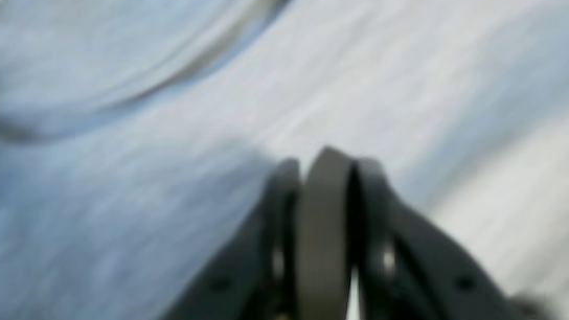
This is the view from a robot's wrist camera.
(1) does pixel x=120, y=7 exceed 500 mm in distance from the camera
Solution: nope
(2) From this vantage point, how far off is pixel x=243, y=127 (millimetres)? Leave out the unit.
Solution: 204
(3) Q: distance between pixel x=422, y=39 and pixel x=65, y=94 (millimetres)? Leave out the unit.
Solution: 125
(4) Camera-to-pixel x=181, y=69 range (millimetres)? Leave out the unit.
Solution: 206
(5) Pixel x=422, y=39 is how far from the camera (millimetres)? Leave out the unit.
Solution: 200
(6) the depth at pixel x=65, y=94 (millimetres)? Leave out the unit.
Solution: 212
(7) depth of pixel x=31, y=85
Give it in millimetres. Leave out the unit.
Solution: 215
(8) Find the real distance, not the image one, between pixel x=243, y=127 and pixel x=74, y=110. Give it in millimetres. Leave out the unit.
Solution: 59
